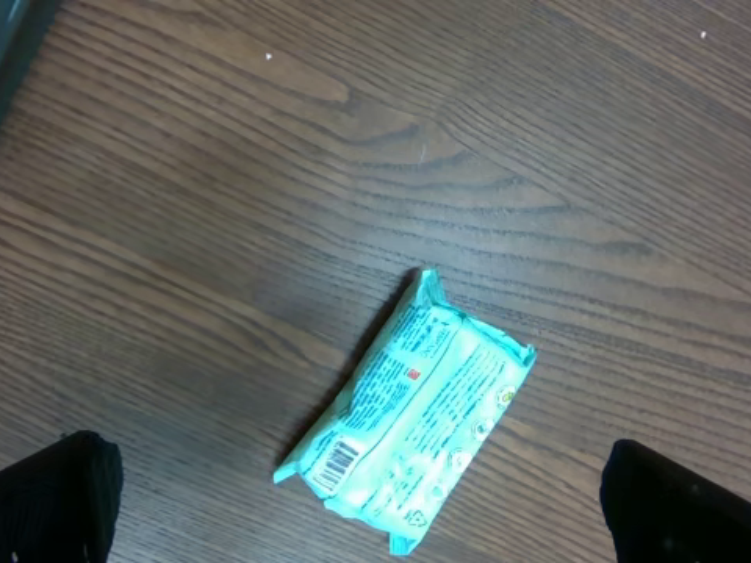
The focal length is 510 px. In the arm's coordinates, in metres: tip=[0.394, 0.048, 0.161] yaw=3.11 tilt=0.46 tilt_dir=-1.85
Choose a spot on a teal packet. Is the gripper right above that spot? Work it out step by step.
Teal packet: pixel (380, 459)
Going straight down, the gripper lands at: (313, 345)
Gap right in the picture ≈ 0.032 m
Gap up in the picture ≈ -0.052 m
Picture right, in the arm's axes = (cos(yaw), sin(yaw)) = (cos(3.11), sin(3.11)) = (-1.000, 0.032)
Picture up, in the arm's axes = (-sin(yaw), cos(yaw)) = (-0.032, -1.000)
Move = gap right · picture right + gap up · picture up = 0.032 · (-1.000, 0.032) + (-0.052) · (-0.032, -1.000) = (-0.030, 0.053) m
Goal = tip + move = (0.394, 0.048) + (-0.030, 0.053) = (0.364, 0.101) m
Distance to move = √((-0.030)² + 0.053²) = 0.061 m
Lined up (within 0.02 m)? 0.061 ≥ 0.02, so no
